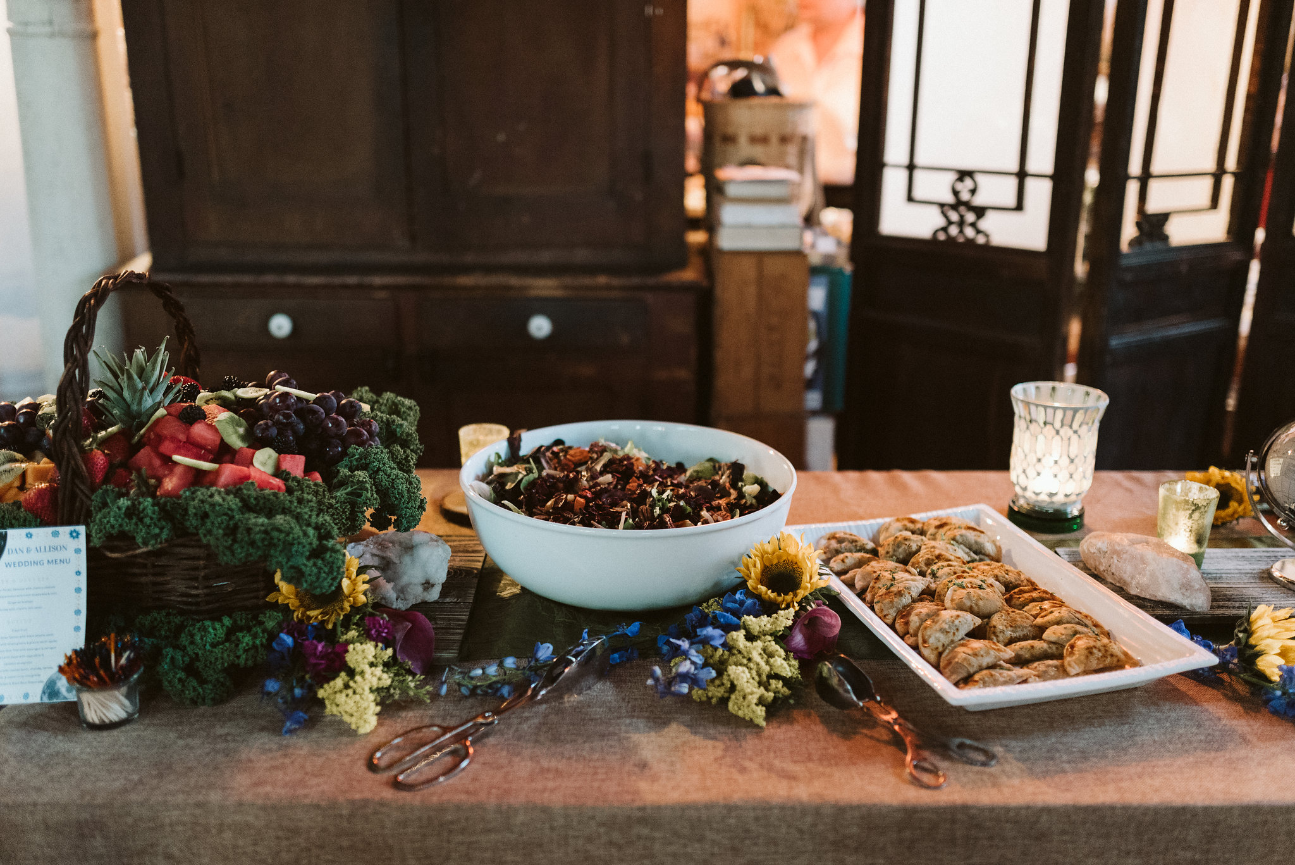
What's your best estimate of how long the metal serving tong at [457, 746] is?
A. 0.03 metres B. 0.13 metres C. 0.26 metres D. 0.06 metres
C
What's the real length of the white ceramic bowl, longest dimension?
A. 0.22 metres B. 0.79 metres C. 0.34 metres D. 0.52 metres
C
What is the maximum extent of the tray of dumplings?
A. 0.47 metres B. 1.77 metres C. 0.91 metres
A
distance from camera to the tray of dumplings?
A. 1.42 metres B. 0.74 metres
A
